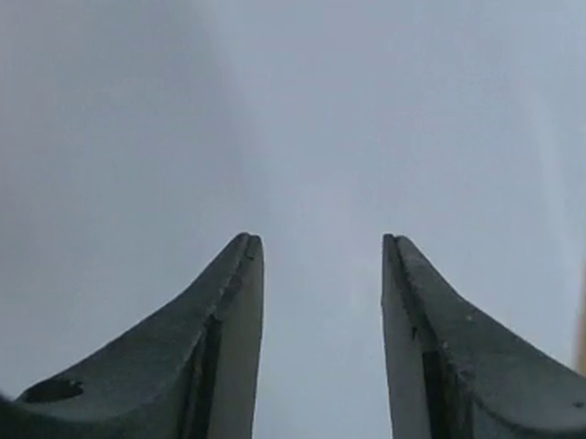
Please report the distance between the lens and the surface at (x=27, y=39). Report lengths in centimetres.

28.9

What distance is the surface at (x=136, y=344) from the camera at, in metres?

0.093

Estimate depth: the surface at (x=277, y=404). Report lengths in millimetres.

312

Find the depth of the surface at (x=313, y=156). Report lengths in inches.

11.9

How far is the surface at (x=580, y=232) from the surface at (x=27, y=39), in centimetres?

24.9

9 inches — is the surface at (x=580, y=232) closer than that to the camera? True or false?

False

